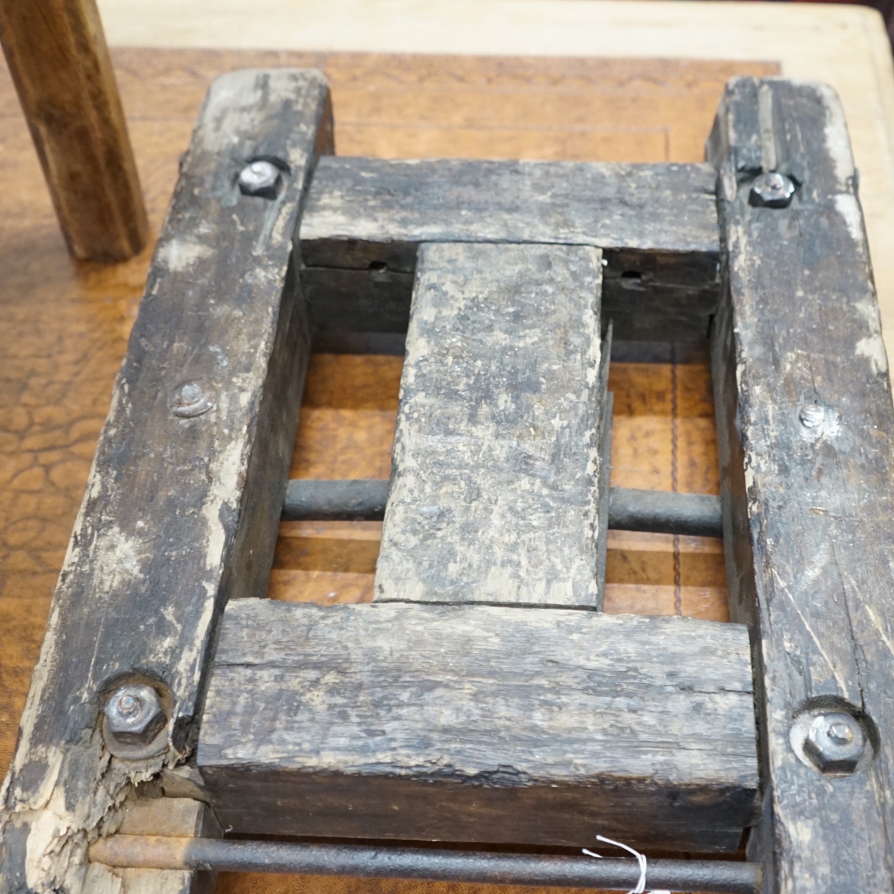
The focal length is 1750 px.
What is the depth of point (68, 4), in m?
1.127
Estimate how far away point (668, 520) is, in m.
1.059
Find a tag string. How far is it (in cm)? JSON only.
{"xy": [640, 866], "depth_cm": 88.1}
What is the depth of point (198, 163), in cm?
112.9
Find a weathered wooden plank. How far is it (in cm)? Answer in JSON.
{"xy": [831, 595], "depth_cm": 92.1}
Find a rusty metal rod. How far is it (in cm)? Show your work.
Position in the image: (416, 864)
Edge pixels: (93, 850), (755, 877)
Span in the image = sqrt((755 - 93)^2 + (877 - 850)^2) = 663 px
Real span: about 33.6 cm
Depth = focal length * real span / span in the image = 1750 * 33.6 / 663 = 88.7 cm
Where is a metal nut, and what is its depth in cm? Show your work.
Position in the image: (135, 715)
Edge pixels: (132, 744), (136, 685)
Span in the image = sqrt((136 - 132)^2 + (744 - 685)^2) = 59 px
Real span: about 3.0 cm
Depth = focal length * real span / span in the image = 1750 * 3.0 / 59 = 89.0 cm
